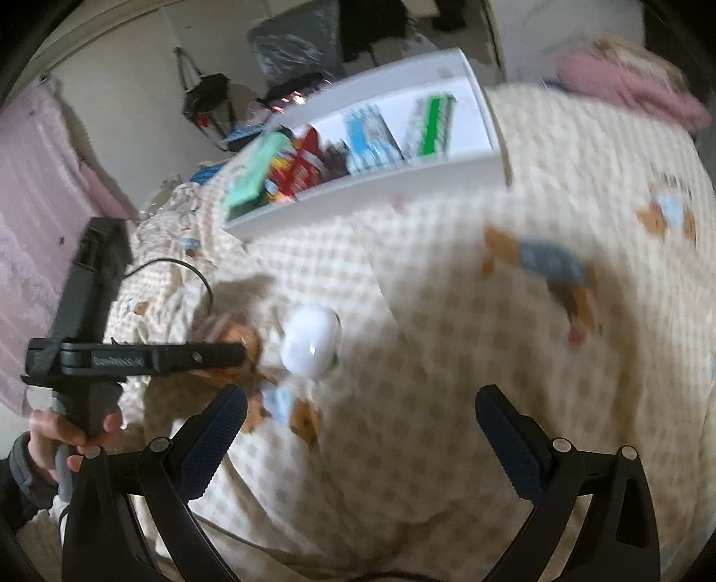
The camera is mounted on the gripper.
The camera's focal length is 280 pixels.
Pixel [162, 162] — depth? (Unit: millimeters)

1065 mm

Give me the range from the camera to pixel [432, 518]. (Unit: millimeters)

104 mm

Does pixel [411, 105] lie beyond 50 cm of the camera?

Nope

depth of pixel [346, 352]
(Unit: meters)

0.163 m

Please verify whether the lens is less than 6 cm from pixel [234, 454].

Nope

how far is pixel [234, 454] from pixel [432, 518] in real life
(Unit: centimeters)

12.4 cm

